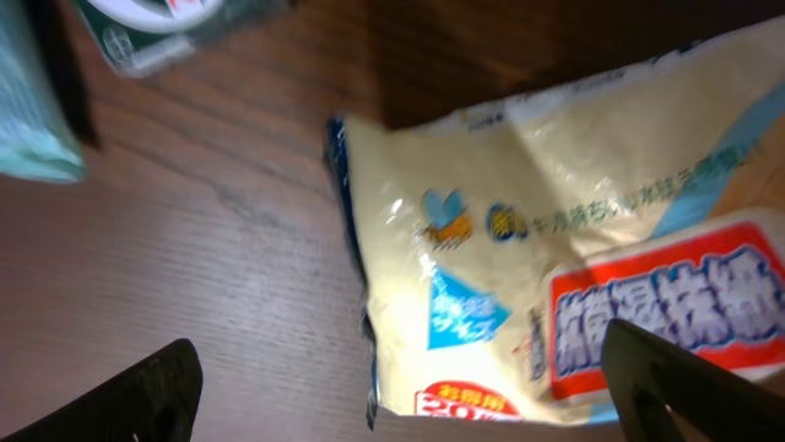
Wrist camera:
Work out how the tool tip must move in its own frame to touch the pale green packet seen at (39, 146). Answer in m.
left 0.120, up 0.038, forward 0.061
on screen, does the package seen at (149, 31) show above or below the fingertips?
above
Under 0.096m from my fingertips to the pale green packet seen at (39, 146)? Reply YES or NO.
NO
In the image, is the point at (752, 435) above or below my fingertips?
below
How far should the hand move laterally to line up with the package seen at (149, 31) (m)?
left 0.074
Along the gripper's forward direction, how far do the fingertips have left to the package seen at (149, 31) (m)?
0.062
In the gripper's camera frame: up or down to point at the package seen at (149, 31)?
up
